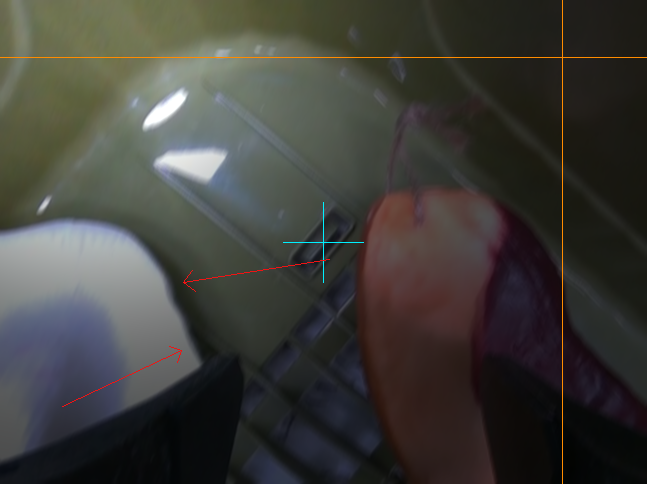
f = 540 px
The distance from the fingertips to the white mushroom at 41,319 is 4 inches.
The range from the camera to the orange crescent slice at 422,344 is 6 inches.
